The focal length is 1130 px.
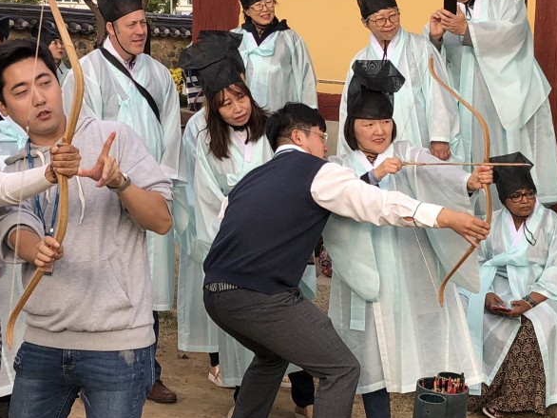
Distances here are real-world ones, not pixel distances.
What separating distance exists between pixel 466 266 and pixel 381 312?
414mm

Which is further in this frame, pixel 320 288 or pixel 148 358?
pixel 320 288

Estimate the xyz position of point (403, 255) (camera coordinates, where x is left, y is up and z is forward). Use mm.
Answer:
(-531, -198, 4840)

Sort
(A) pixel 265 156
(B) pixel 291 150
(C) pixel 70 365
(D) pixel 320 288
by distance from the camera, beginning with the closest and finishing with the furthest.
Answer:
(C) pixel 70 365
(B) pixel 291 150
(A) pixel 265 156
(D) pixel 320 288

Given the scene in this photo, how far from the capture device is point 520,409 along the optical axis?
5670mm

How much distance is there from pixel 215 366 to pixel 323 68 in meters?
2.48

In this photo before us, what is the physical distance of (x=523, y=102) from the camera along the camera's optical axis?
6354 millimetres

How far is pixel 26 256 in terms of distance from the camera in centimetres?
333

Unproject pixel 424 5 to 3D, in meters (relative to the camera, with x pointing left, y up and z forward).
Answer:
(-0.95, 1.32, 7.35)

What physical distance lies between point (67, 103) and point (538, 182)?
288 cm

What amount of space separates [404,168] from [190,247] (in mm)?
1499

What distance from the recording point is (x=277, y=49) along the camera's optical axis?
653 cm

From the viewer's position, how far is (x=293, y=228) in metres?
4.38

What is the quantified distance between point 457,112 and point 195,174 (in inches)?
59.1

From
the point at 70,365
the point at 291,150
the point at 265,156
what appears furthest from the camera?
the point at 265,156

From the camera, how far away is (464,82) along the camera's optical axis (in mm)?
6424

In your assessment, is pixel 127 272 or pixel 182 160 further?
pixel 182 160

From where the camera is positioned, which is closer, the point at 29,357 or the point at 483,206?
the point at 29,357

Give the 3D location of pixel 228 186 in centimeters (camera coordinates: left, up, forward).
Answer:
(24, 11, 548)

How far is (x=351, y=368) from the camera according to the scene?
14.6 ft

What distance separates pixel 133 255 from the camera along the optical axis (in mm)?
3430

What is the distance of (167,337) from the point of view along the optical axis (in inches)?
293

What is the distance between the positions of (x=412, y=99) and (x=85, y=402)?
10.3 ft
